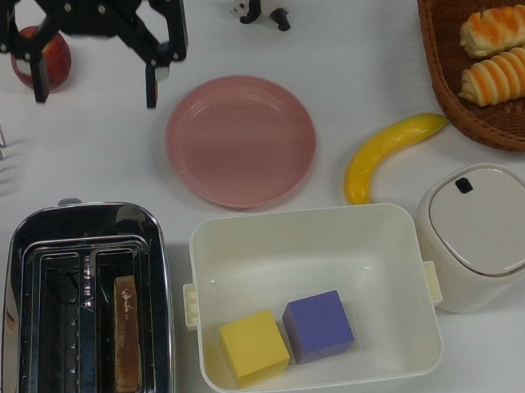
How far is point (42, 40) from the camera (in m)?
0.56
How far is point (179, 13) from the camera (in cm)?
55.8
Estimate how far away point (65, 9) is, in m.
0.54
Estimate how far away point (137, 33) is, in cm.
55.5
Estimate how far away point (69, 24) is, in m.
0.55
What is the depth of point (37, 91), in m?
0.59
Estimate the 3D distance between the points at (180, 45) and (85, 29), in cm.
7.5
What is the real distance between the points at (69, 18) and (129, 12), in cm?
4.6
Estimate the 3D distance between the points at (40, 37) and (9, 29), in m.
0.03
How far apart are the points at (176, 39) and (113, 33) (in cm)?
4.9
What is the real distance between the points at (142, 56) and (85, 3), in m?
0.06
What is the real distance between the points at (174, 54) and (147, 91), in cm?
4.2
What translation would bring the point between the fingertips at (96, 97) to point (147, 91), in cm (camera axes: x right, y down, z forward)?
4.5, -0.3, -1.7
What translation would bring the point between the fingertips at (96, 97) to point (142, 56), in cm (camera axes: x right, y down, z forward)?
4.4, -2.7, -3.8
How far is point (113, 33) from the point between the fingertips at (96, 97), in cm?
6.7
